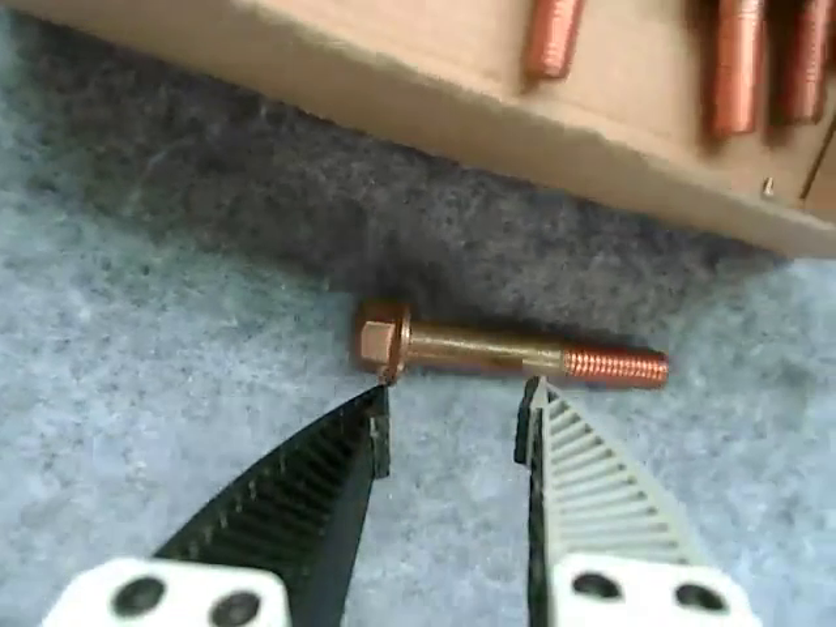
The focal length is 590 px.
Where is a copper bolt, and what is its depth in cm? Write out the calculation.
Location: (503, 350)
Opposite edges: (355, 338), (668, 367)
Apparent size = sqrt((668 - 355)**2 + (367 - 338)**2) = 314 px
Real size ~ 7.0 cm
Distance = focal length * real size / apparent size = 590 * 7.0 / 314 = 13.2 cm
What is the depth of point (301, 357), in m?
0.123
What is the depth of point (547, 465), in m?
0.098
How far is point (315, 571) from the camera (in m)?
0.081
